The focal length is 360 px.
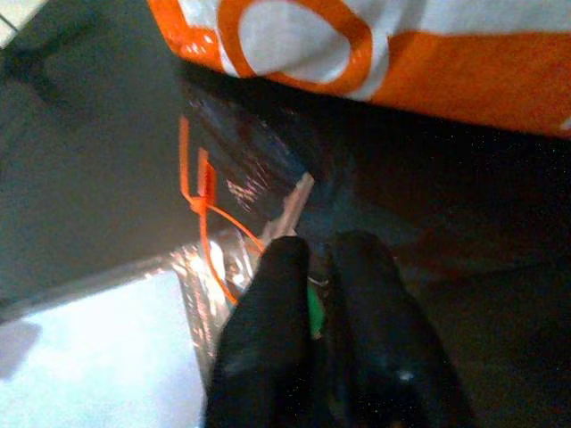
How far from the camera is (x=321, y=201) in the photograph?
144 millimetres

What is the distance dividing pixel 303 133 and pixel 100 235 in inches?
3.66

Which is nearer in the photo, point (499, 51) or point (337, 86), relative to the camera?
point (499, 51)

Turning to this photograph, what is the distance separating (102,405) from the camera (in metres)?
0.114

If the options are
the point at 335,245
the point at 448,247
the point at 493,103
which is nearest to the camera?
the point at 335,245

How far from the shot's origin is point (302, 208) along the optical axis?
0.470ft

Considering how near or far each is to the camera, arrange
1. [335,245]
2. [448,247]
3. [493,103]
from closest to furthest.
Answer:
1. [335,245]
2. [493,103]
3. [448,247]

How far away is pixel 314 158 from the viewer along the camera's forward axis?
15.1 cm

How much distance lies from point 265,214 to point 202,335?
50mm

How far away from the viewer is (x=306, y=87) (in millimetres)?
145

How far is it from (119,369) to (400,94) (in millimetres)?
132

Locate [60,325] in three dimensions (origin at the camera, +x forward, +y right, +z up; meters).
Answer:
(0.127, -0.079, -0.040)

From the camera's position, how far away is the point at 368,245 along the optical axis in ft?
0.269

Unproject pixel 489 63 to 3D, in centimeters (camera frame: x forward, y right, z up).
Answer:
(10.2, 5.8, 4.1)

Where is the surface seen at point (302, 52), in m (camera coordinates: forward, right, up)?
(0.125, 0.006, 0.055)

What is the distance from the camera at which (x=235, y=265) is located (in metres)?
0.133

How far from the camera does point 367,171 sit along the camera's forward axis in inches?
5.84

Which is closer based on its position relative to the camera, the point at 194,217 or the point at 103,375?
the point at 103,375

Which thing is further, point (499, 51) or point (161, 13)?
point (161, 13)

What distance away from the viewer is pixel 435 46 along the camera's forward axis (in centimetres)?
10.4

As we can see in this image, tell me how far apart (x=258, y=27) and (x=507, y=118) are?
8.8cm

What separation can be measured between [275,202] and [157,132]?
0.064 m

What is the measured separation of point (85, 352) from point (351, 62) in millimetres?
132
